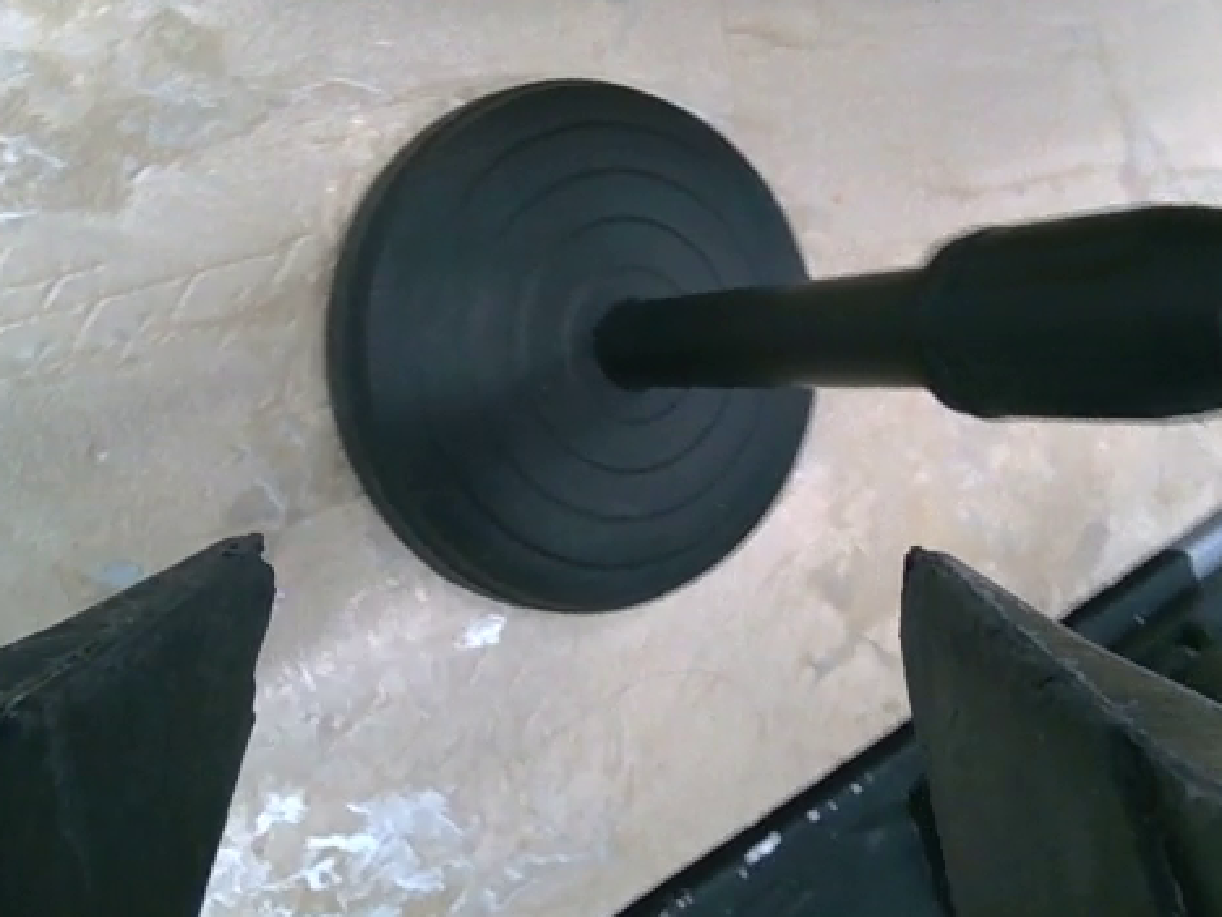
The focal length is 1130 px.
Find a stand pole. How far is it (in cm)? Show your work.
Location: (1090, 306)
Edges: (1164, 207), (1164, 416)
Size in the image = 416 - 207 = 209 px
Physical size ≈ 2.2 cm
Depth = focal length × physical size / size in the image = 1130 × 2.2 / 209 = 11.9 cm
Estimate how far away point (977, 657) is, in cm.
11.5
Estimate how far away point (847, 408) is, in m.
0.279
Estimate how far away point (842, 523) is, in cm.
27.9
